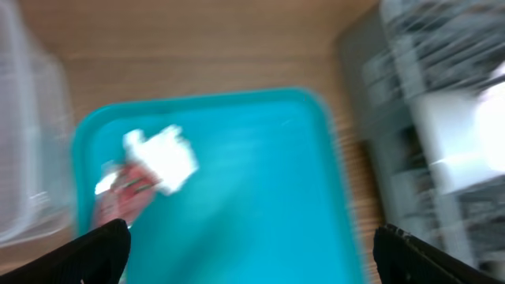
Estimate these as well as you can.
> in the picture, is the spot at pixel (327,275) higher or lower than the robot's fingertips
lower
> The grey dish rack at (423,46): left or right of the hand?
right
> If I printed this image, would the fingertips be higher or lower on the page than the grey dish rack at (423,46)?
lower
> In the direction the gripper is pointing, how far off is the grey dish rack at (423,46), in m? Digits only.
0.335
